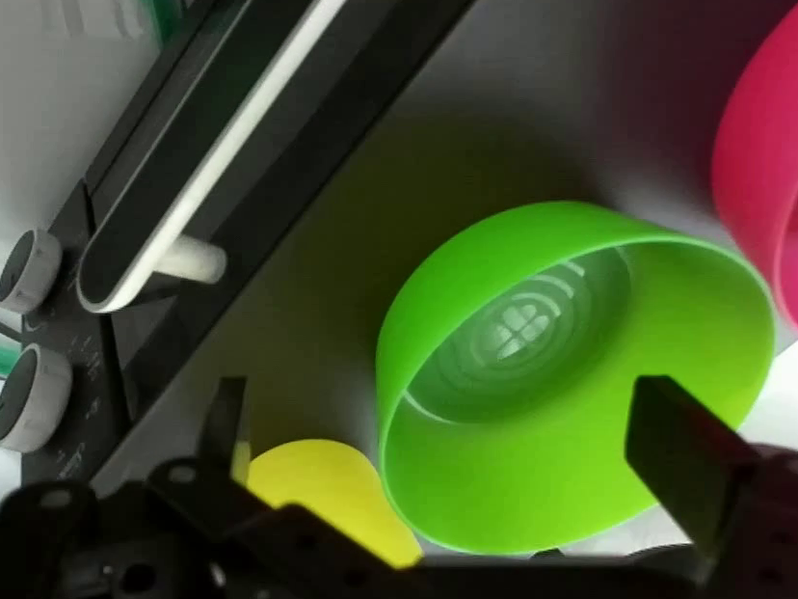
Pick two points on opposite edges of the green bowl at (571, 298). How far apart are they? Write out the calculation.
Physical span ≈ 12.6 cm
Opposite edges: (376, 377), (764, 377)
Span in pixels = 764 - 376 = 388 px
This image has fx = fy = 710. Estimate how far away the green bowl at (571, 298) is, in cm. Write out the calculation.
Depth = focal length × physical span / span in pixels = 710 × 12.6 / 388 = 23.1 cm
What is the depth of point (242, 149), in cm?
23.6
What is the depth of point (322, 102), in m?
0.21
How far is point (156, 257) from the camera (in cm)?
19.7
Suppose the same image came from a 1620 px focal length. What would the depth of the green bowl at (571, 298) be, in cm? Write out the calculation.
Depth = focal length × physical span / span in pixels = 1620 × 12.6 / 388 = 52.6 cm
